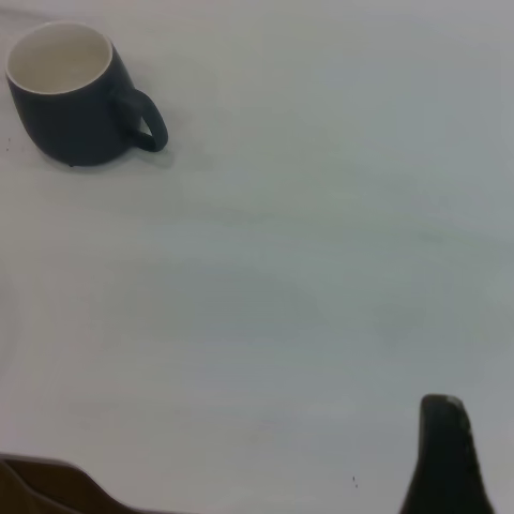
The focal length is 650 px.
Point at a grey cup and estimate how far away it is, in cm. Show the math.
Location: (69, 94)
Endpoints: (30, 136), (125, 70)
Apparent size = √((125 − 30)² + (136 − 70)²) = 116 px
True size ≈ 9.5 cm
Depth = focal length × true size ÷ apparent size = 650 × 9.5 ÷ 116 = 53.2 cm
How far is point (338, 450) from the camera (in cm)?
45.6
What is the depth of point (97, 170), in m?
0.564
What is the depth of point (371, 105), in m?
0.612
